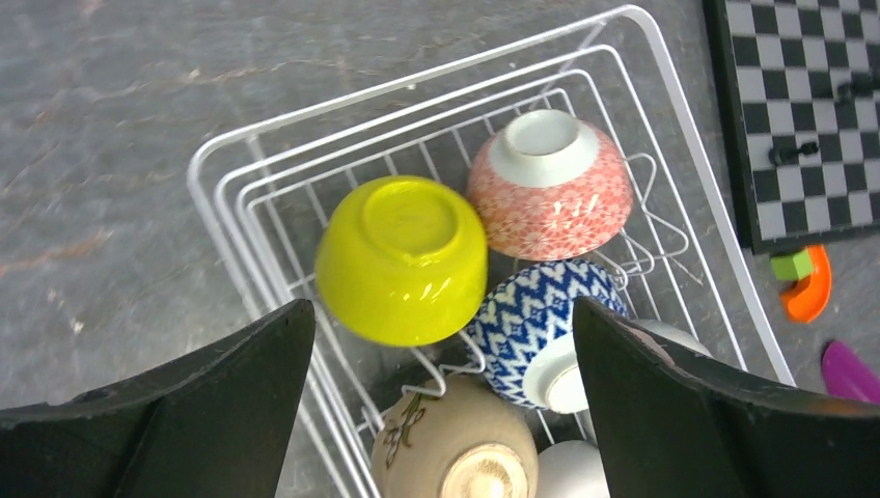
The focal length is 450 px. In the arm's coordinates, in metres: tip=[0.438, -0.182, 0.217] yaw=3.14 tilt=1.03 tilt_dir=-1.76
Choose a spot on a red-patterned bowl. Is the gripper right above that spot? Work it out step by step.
Red-patterned bowl: at (548, 182)
Where the gripper would land: (386, 304)
Gap right in the picture ≈ 0.093 m
Gap up in the picture ≈ 0.072 m
Picture right, in the arm's axes = (cos(yaw), sin(yaw)) = (cos(3.14), sin(3.14)) = (-1.000, 0.002)
Picture up, in the arm's axes = (-sin(yaw), cos(yaw)) = (-0.002, -1.000)
Move = gap right · picture right + gap up · picture up = 0.093 · (-1.000, 0.002) + 0.072 · (-0.002, -1.000) = (-0.093, -0.072) m
Goal = tip + move = (0.438, -0.182) + (-0.093, -0.072) = (0.345, -0.254) m
Distance to move = √((-0.093)² + (-0.072)²) = 0.118 m
Lined up (within 0.02 m)? 0.118 ≥ 0.02, so no
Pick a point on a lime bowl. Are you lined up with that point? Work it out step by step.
Lime bowl: at (402, 261)
Where the gripper would land: (386, 304)
Gap right in the picture ≈ 0.006 m
Gap up in the picture ≈ 0.023 m
Picture right, in the arm's axes = (cos(yaw), sin(yaw)) = (cos(3.14), sin(3.14)) = (-1.000, 0.002)
Picture up, in the arm's axes = (-sin(yaw), cos(yaw)) = (-0.002, -1.000)
Move = gap right · picture right + gap up · picture up = 0.006 · (-1.000, 0.002) + 0.023 · (-0.002, -1.000) = (-0.006, -0.023) m
Goal = tip + move = (0.438, -0.182) + (-0.006, -0.023) = (0.432, -0.205) m
Distance to move = √((-0.006)² + (-0.023)²) = 0.024 m
Lined up (within 0.02 m)? 0.024 ≥ 0.02, so no
